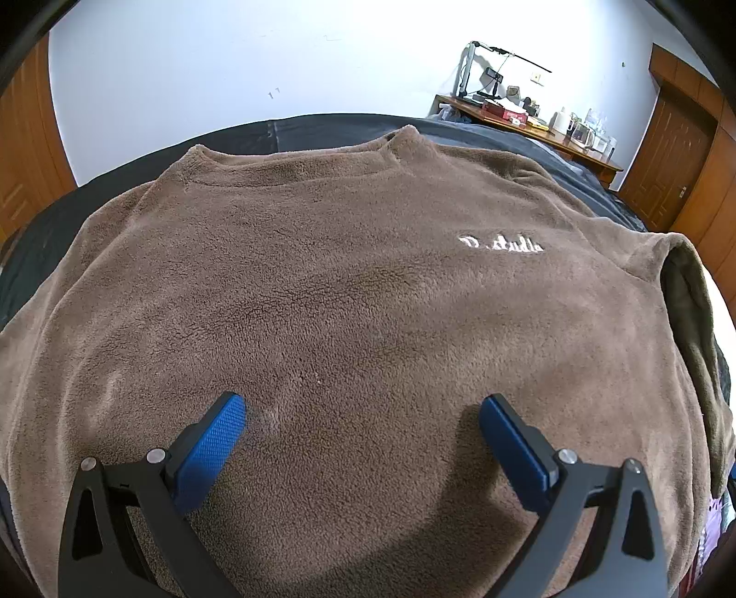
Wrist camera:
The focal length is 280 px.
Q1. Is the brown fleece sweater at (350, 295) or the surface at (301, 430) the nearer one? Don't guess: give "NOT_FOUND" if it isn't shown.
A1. surface at (301, 430)

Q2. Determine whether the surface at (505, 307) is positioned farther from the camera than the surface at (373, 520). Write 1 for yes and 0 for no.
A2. 1

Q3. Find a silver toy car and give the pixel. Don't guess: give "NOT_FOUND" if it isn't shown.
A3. NOT_FOUND

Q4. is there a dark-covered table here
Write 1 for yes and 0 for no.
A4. 1

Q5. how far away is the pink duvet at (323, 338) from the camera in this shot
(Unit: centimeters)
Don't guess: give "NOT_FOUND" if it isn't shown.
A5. NOT_FOUND

